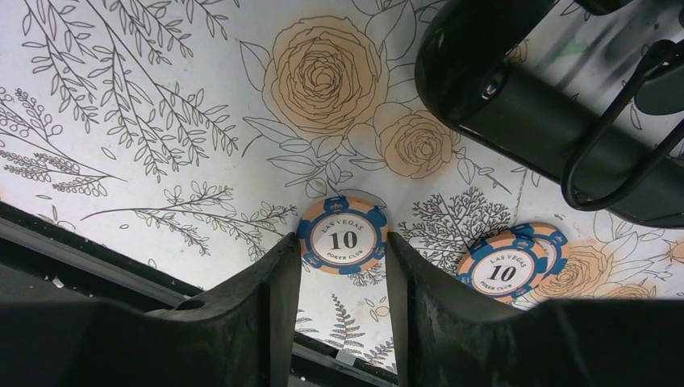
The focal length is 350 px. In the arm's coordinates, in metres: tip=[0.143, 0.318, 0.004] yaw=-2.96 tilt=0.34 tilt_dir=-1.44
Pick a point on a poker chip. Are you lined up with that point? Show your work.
Poker chip: at (343, 229)
Where the gripper would land: (343, 240)
Error right in the picture ≈ -0.001 m
Error up in the picture ≈ 0.007 m
Picture right, in the arm's axes = (cos(yaw), sin(yaw)) = (cos(-2.96), sin(-2.96)) = (-0.984, -0.181)
Picture up, in the arm's axes = (-sin(yaw), cos(yaw)) = (0.181, -0.984)
Move = error right · picture right + error up · picture up = -0.001 · (-0.984, -0.181) + 0.007 · (0.181, -0.984) = (0.002, -0.007) m
Target = tip + move = (0.143, 0.318) + (0.002, -0.007) = (0.145, 0.311) m
Distance to move = √(0.002² + (-0.007)²) = 0.007 m
Lined up (within 0.02 m)? 0.007 < 0.02, so yes
